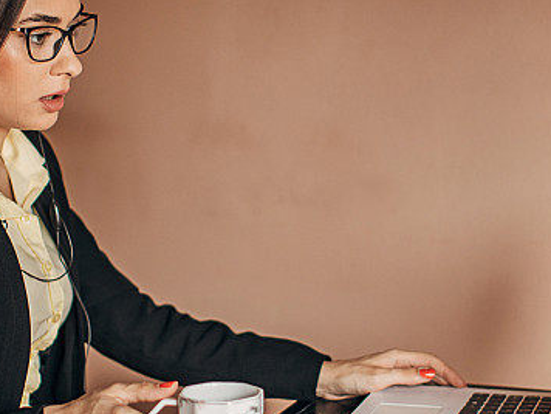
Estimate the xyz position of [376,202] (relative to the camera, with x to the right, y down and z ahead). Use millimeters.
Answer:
(200, -9, 2003)

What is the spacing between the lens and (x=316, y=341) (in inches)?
82.4

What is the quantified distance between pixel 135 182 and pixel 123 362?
68 cm

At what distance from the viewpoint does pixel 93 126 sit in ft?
7.49

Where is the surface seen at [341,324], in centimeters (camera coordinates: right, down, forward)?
(13, 24, 206)

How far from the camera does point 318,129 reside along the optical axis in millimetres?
2051

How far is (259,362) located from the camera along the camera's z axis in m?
1.52

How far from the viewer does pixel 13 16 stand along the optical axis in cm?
130

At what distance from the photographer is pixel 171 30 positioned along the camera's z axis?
7.19 feet

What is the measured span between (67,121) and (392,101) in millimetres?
768

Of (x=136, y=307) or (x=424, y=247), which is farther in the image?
(x=424, y=247)

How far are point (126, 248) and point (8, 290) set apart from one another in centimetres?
97

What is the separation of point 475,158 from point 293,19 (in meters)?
0.47

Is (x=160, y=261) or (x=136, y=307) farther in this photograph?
(x=160, y=261)

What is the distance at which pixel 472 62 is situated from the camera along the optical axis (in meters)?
1.89

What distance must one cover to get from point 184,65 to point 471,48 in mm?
628

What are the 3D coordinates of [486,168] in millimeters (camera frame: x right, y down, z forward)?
(392, -72, 1885)

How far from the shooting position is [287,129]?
2086 mm

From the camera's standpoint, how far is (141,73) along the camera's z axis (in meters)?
2.23

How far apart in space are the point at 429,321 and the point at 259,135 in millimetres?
520

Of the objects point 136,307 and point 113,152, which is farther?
point 113,152
